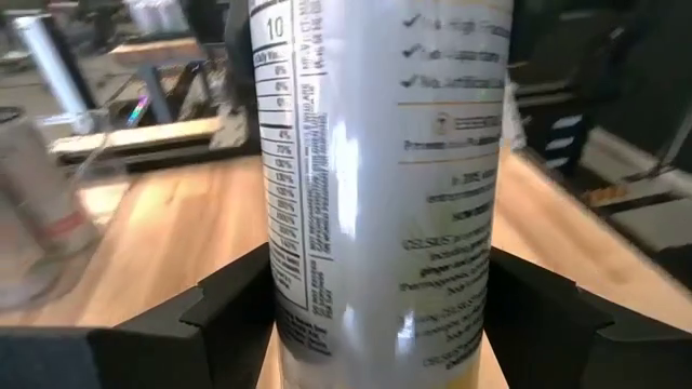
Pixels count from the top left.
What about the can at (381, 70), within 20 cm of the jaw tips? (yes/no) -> Yes
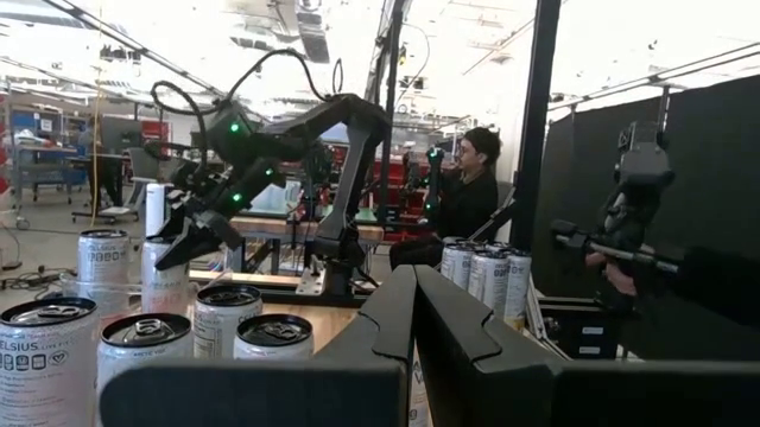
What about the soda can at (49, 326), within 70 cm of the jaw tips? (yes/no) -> Yes
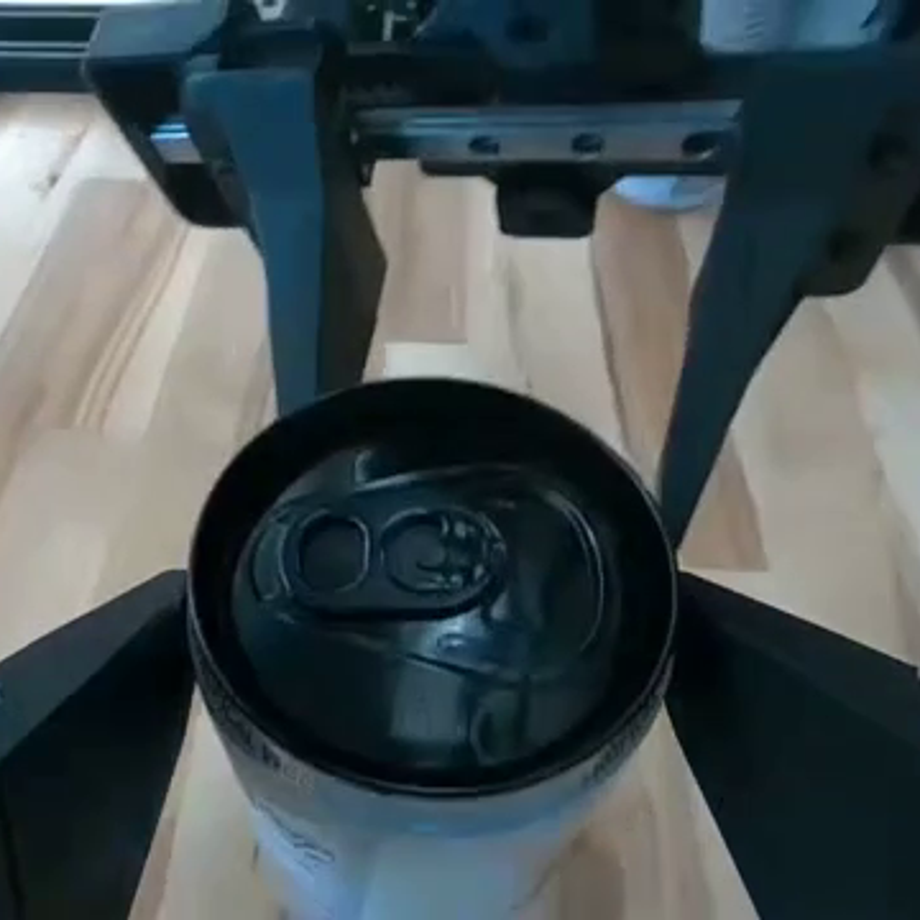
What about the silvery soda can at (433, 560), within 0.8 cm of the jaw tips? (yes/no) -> No
